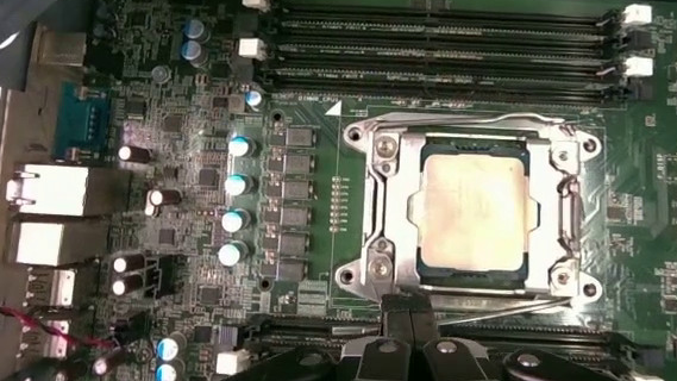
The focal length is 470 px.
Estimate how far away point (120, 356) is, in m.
0.178
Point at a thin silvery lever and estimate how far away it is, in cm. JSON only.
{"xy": [507, 313], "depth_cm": 17.9}
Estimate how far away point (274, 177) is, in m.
0.188
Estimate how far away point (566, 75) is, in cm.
19.0
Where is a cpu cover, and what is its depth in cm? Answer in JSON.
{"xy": [394, 223], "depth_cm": 18.0}
